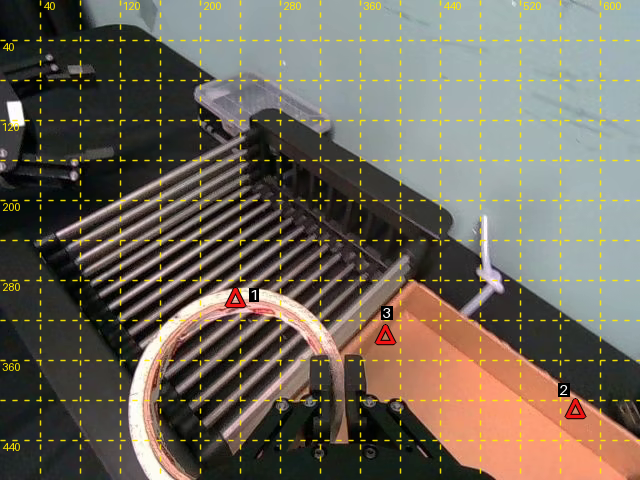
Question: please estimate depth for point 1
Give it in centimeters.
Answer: Point 1 sits about 19.1 centimetres away.

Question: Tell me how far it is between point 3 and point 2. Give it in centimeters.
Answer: 14.3 centimetres

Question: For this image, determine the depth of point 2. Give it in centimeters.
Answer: 27.3 centimetres or so.

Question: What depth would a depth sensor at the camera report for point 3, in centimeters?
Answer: 33.1 centimetres, roughly.

